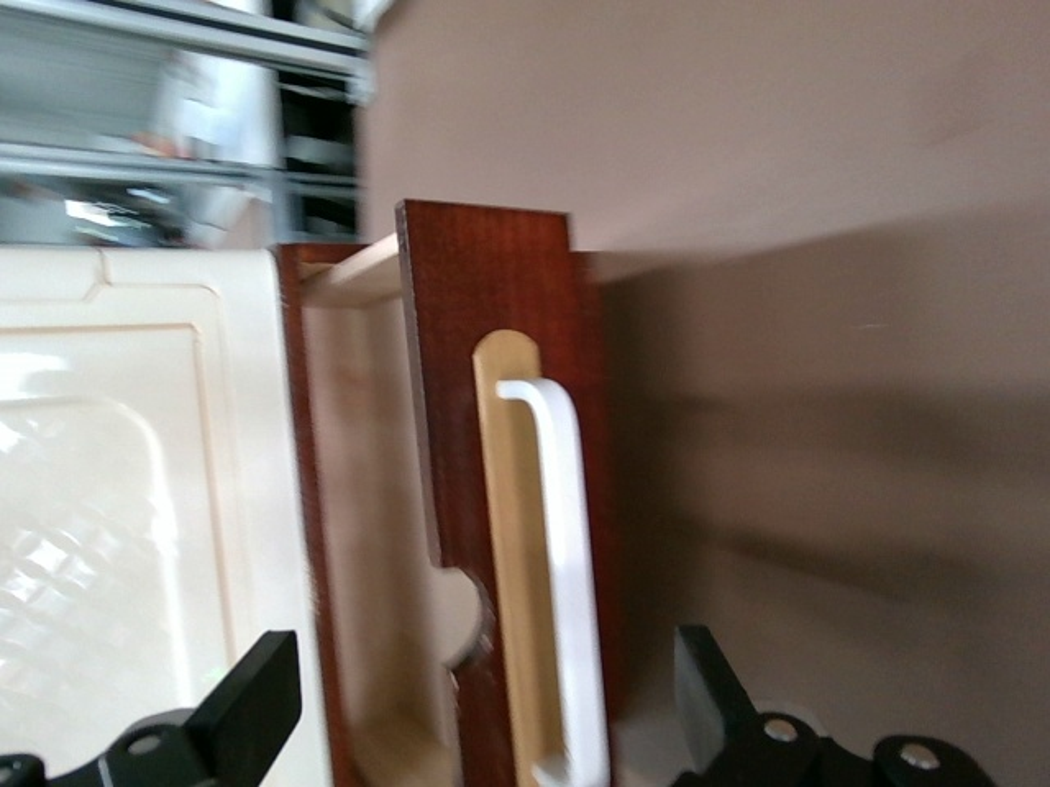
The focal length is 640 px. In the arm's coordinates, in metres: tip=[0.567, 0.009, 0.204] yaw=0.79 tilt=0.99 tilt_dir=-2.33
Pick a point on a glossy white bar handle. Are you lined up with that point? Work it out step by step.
Glossy white bar handle: at (584, 763)
Where the gripper would land if it went straight down: (898, 470)
Error right in the image: about -0.029 m
Error up in the image: about -0.095 m
Image right, in the arm's axes = (cos(yaw), sin(yaw)) = (cos(0.79), sin(0.79)) = (0.704, 0.710)
Image up, in the arm's axes = (-sin(yaw), cos(yaw)) = (-0.710, 0.704)
Move = error right * image right + error up * image up = -0.029 * (0.704, 0.710) + (-0.095) * (-0.710, 0.704) = (0.047, -0.087) m
Target = tip + move = (0.567, 0.009) + (0.047, -0.087) = (0.614, -0.078) m
Length of the move = sqrt(0.047^2 + (-0.087)^2) = 0.099 m
Lined up (within 0.02 m)? 0.099 >= 0.02, so no
